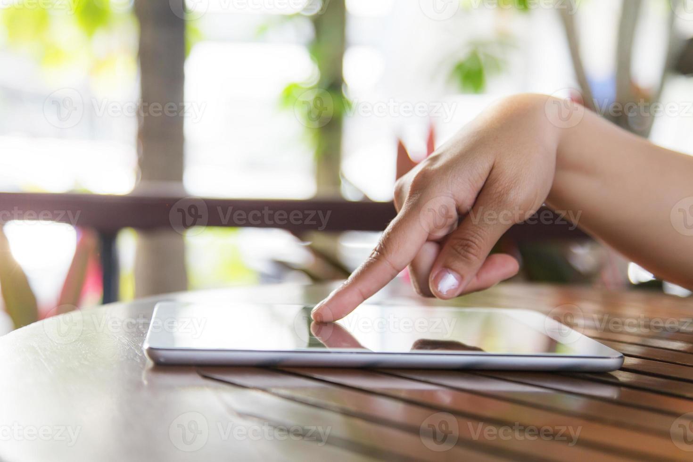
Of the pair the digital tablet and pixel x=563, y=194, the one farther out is pixel x=563, y=194.
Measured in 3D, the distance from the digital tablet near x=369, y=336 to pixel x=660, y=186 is 24.3 cm.
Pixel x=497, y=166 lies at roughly 56.3 cm from the camera.
